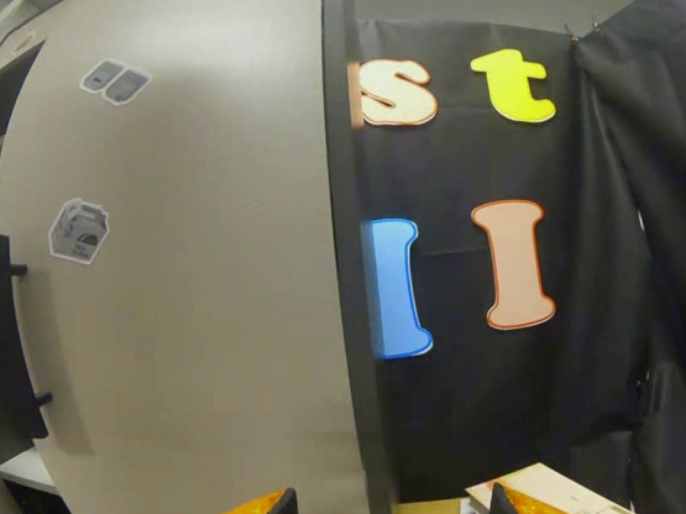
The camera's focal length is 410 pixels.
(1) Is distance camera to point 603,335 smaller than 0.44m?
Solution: no
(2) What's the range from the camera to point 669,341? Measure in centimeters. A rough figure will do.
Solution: 60cm
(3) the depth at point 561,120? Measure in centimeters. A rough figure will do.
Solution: 78cm
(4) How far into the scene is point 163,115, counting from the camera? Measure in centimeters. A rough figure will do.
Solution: 22cm
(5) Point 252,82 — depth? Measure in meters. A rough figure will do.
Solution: 0.23m
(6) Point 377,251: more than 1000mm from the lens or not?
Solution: no
